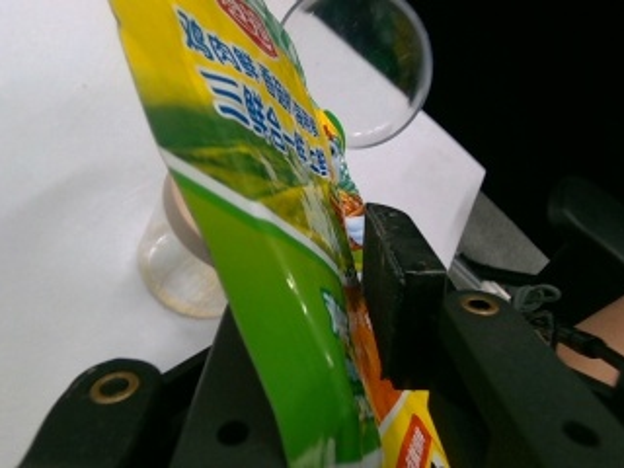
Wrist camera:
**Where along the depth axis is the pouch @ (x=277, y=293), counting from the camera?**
5.5cm.

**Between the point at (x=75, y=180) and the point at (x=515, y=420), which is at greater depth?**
The point at (x=75, y=180).

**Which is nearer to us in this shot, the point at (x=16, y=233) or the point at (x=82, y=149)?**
The point at (x=16, y=233).

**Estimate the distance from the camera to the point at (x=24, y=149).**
25.7cm.

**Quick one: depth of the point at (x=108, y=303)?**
24.3cm.

